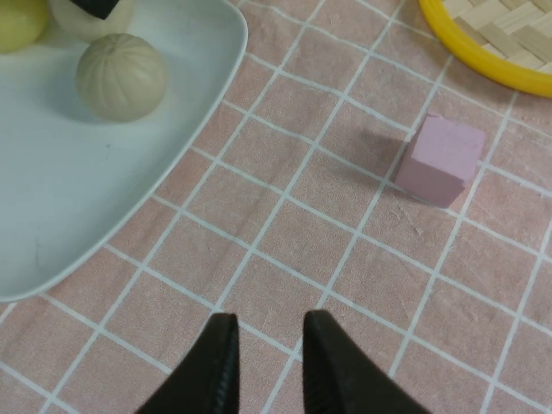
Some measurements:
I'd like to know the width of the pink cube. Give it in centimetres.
3.8

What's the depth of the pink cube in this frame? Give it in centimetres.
28.5

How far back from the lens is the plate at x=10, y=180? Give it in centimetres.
31.2

